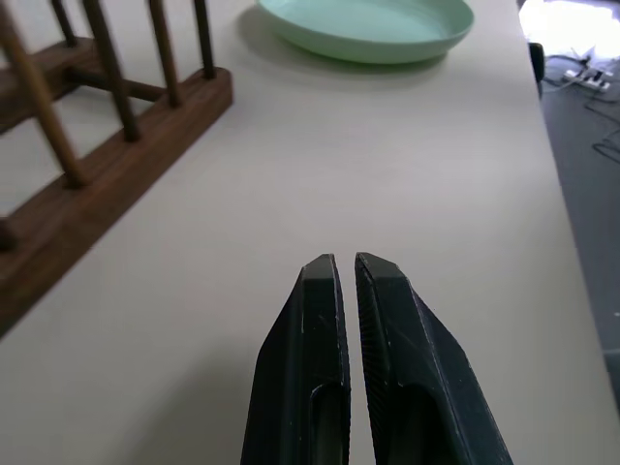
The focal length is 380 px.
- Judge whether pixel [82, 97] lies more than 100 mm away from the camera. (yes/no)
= Yes.
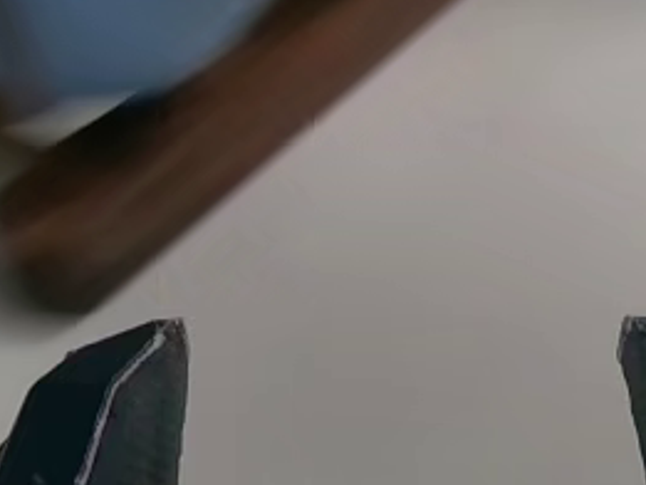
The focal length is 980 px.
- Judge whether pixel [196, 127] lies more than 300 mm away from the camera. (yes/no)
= No.
